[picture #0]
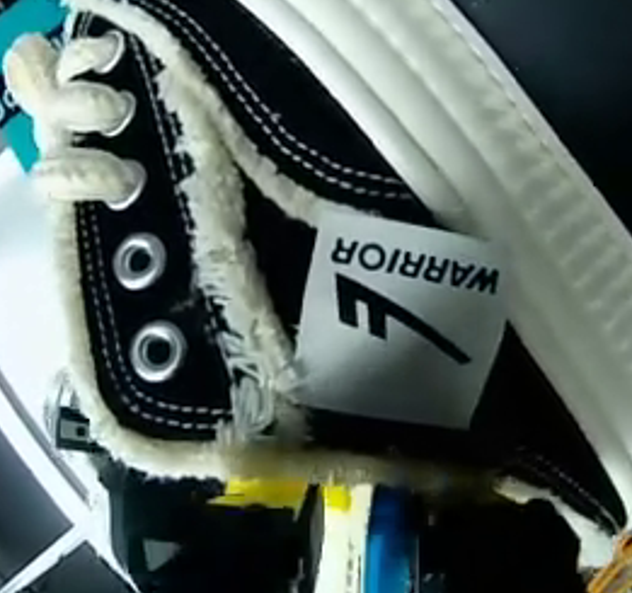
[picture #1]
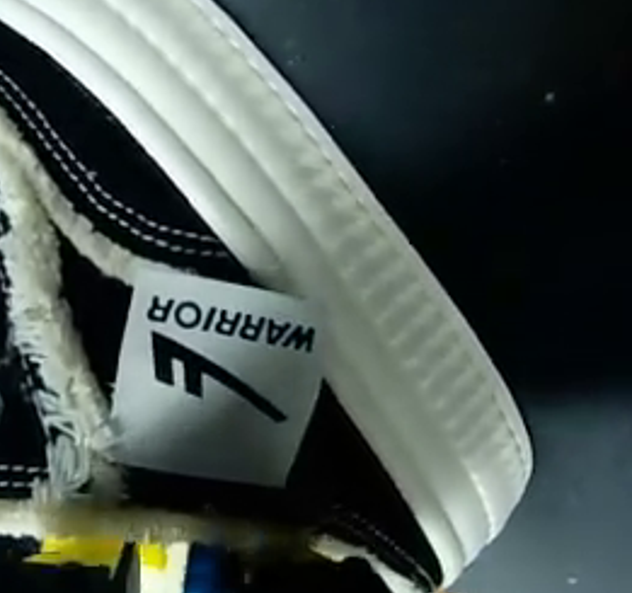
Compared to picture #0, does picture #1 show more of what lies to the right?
Yes.
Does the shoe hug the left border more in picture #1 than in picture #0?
Yes.
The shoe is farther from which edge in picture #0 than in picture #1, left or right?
Left.
